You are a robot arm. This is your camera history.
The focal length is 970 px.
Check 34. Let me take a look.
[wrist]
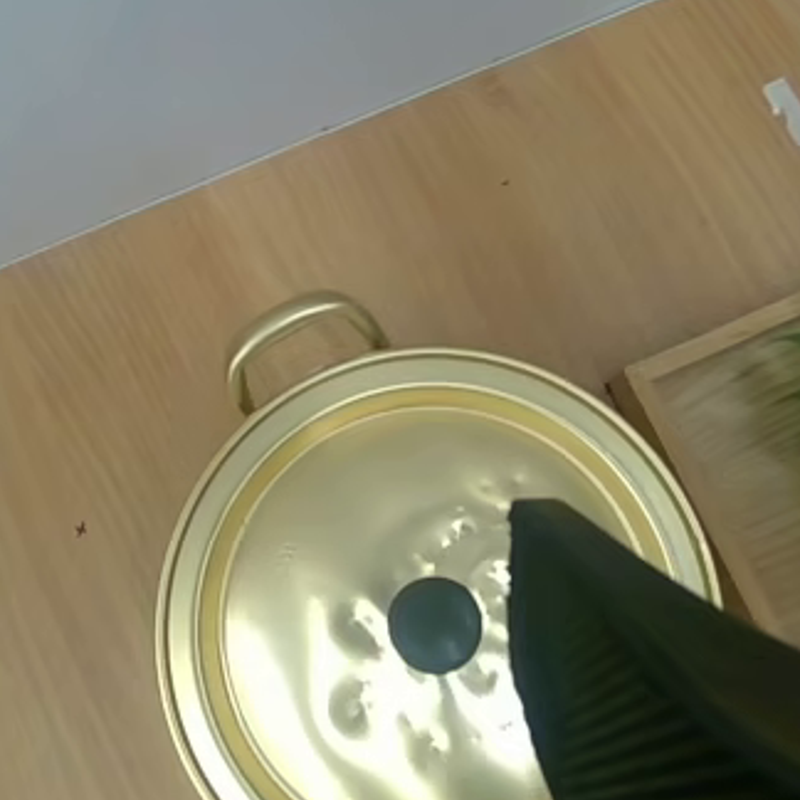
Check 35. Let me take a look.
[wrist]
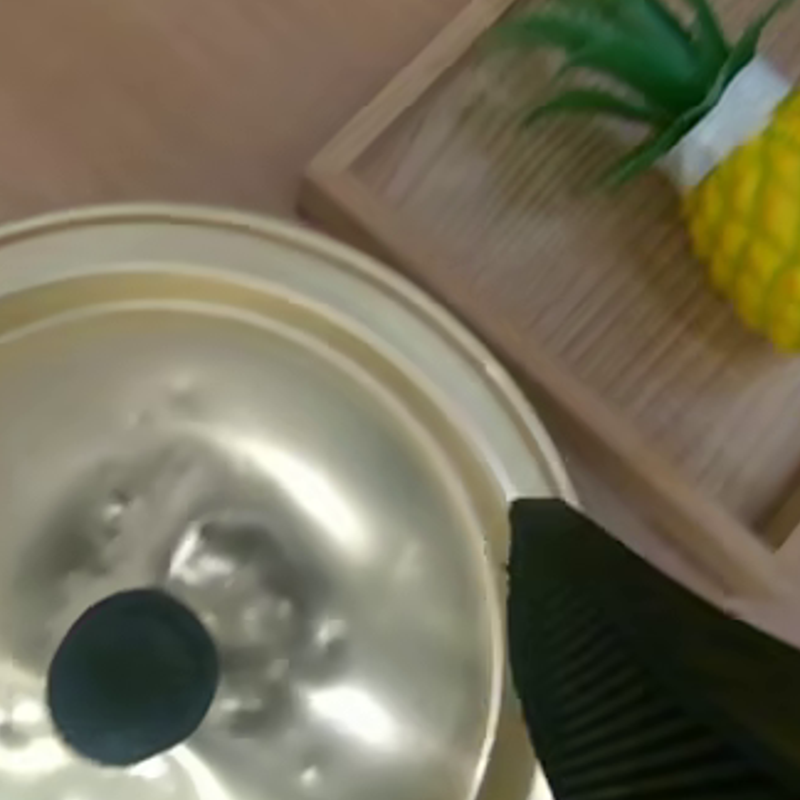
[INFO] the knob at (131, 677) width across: 2.8 centimetres.
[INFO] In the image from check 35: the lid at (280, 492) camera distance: 18.2 centimetres.
